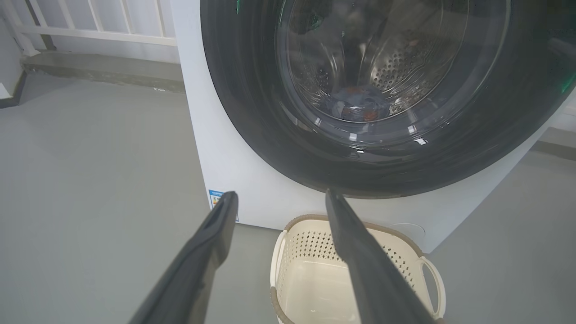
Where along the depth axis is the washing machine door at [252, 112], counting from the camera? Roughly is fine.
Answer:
35 centimetres
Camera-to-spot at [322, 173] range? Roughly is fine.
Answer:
40 centimetres
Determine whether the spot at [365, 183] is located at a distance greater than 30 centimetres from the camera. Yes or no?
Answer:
Yes
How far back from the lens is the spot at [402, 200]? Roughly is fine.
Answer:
45 centimetres
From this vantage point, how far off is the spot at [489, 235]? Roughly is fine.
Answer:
62 centimetres
